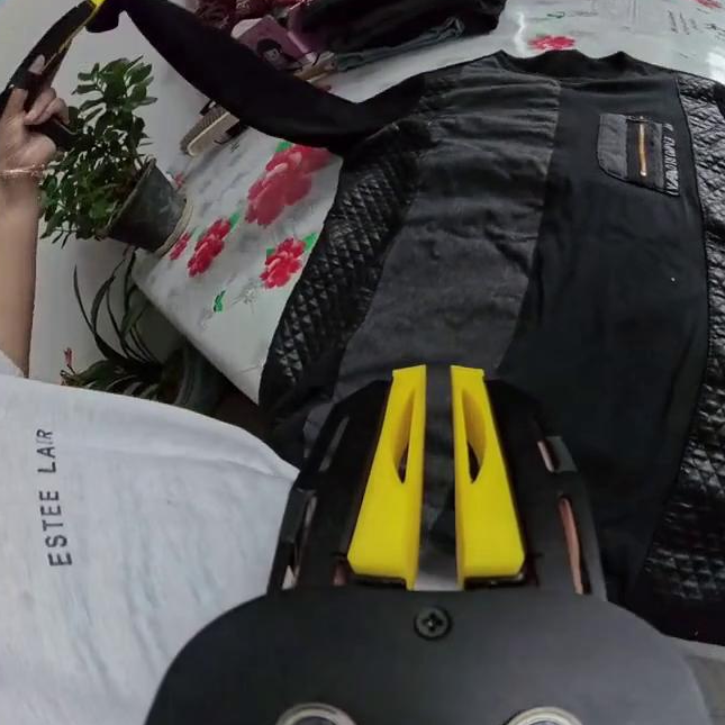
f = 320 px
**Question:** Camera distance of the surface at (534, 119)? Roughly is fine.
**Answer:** Around 27 centimetres.

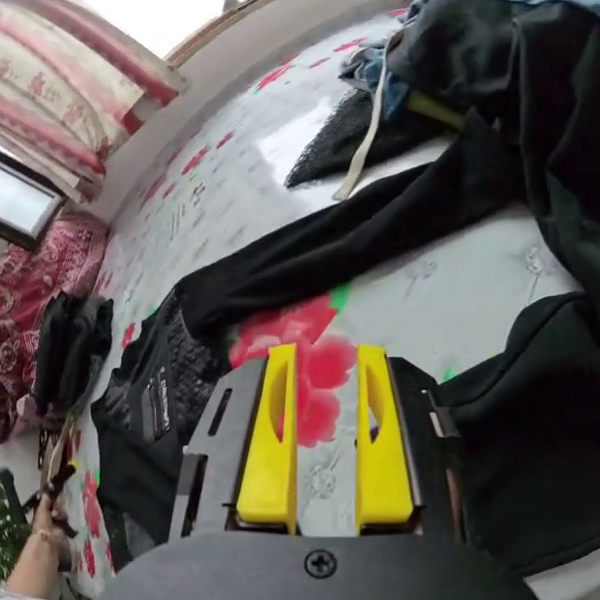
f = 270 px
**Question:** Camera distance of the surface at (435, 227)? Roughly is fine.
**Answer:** Around 28 centimetres.

